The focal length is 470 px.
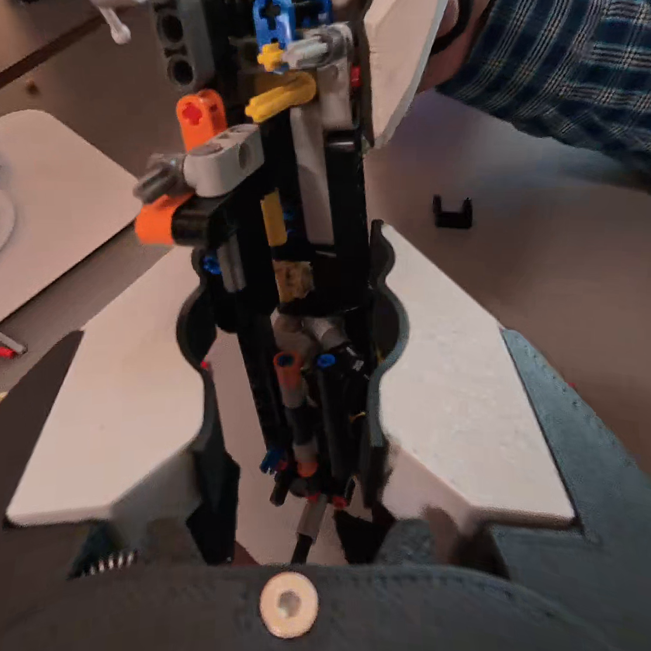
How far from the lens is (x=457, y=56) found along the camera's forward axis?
23.1cm

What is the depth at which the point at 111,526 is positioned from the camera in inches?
2.49

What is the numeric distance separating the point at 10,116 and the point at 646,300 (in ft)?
1.557

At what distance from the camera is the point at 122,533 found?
0.065 meters

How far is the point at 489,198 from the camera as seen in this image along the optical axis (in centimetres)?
33.0

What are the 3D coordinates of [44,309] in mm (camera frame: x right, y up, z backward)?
(-174, 11, -278)

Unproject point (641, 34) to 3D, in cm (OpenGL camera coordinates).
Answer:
(16.2, 15.1, -24.0)

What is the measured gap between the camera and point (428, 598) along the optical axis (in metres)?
0.054

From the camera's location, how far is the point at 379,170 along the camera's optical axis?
339mm

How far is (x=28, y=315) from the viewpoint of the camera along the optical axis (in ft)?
0.906

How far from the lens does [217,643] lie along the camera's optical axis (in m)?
0.049

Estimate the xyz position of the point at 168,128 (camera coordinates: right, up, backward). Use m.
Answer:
(-0.126, 0.158, -0.352)

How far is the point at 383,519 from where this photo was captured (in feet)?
0.751
